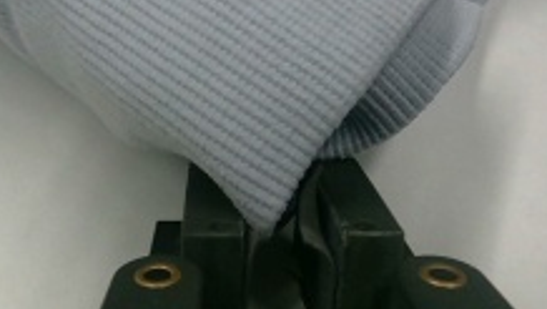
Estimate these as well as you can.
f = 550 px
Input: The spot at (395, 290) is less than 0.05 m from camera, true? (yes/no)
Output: no
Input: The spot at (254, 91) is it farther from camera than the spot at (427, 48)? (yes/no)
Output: no
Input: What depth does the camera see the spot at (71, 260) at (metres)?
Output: 0.130
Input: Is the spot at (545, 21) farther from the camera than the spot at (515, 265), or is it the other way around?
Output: spot at (545, 21)
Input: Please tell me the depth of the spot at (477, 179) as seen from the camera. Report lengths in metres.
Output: 0.142
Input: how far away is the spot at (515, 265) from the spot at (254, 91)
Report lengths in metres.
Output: 0.081
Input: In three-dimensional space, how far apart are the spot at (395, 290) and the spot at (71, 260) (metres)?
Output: 0.086
